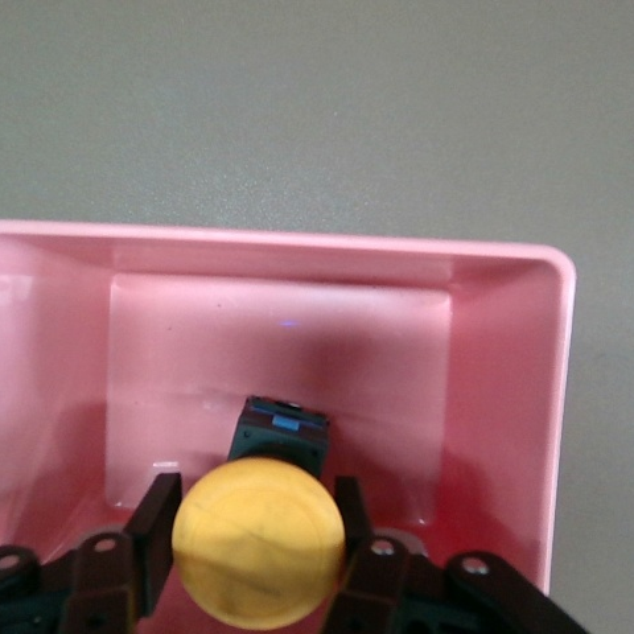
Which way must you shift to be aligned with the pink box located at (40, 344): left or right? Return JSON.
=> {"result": "left"}
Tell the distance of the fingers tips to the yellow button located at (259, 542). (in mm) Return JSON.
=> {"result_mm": 52}
